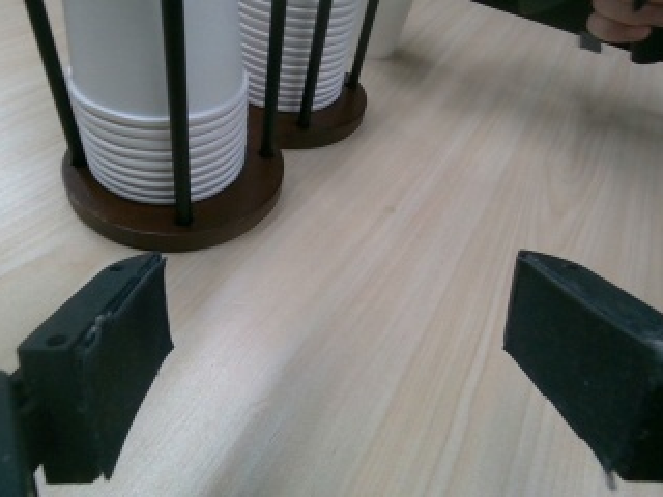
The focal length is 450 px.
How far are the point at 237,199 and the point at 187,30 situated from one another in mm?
78

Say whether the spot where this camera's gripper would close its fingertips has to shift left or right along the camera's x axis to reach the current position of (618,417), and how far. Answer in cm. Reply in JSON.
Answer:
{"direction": "right", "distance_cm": 4.1}

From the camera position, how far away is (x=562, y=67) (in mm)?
429

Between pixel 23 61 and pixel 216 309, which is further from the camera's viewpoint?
pixel 23 61

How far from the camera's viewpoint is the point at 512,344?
96 mm

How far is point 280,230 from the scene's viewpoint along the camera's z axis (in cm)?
21.4

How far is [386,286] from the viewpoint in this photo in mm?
203

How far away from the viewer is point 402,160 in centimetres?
27.5

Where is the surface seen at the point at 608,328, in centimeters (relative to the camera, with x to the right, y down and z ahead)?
(4.1, 1.2, 7.0)

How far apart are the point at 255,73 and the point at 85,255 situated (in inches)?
5.39

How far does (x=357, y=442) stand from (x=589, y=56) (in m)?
0.465

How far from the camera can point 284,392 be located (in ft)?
0.523

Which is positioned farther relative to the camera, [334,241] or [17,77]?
[17,77]

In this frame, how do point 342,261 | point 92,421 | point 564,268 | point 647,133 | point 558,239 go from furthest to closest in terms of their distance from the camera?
point 647,133 → point 558,239 → point 342,261 → point 564,268 → point 92,421

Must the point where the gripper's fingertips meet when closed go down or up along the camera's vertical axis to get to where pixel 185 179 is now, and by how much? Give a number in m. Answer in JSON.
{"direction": "up", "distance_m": 0.034}

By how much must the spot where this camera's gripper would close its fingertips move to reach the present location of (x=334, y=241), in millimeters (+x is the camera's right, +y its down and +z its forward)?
(0, -10, 103)

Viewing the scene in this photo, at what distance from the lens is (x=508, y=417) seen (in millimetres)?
171

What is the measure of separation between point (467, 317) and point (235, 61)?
0.474 feet

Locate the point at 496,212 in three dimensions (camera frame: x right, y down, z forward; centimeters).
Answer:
(9.0, -2.0, 25.7)

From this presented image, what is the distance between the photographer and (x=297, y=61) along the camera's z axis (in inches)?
9.49

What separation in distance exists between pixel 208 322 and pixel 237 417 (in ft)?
0.131

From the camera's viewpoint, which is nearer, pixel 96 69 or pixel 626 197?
pixel 96 69

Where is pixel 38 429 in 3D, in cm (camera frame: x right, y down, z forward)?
(-4.3, 2.7, 6.2)

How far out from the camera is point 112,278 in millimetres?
82

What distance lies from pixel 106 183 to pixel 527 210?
22.2 centimetres

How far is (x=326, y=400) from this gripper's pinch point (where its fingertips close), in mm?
68

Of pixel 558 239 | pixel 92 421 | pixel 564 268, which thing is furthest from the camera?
pixel 558 239
